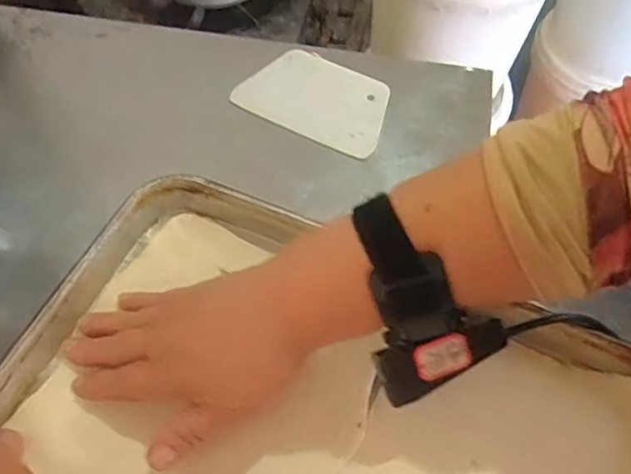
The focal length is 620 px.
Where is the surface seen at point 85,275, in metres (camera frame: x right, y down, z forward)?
(-0.147, 0.025, 0.403)

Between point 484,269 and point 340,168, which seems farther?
point 340,168

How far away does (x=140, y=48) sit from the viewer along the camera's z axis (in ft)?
2.077

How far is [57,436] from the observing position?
1.206ft

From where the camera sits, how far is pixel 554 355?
0.398 metres

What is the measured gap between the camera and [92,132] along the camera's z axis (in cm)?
58.4

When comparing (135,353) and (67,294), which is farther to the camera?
(67,294)

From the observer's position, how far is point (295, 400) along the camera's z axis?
0.369 m

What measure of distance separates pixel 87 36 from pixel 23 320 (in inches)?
12.47

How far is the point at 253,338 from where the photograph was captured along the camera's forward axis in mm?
311

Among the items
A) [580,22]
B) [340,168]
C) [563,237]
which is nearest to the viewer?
[563,237]

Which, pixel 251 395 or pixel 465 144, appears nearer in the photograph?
pixel 251 395

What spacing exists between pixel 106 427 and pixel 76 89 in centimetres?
36.7

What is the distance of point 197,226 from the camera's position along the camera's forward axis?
438 millimetres

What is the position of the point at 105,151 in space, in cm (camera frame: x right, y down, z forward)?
(-19.1, -7.8, 57.3)

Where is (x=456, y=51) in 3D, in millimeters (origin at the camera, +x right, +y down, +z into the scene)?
(229, -301, 1005)

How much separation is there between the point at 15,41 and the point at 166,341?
1.508 feet

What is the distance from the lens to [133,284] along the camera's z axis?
1.357 feet

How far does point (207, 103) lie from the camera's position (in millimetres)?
601

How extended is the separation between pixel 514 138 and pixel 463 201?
0.038 m

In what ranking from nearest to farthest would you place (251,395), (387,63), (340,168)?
(251,395) → (340,168) → (387,63)

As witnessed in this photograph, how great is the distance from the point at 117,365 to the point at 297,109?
32.4 cm

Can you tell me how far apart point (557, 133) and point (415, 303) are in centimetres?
10.1
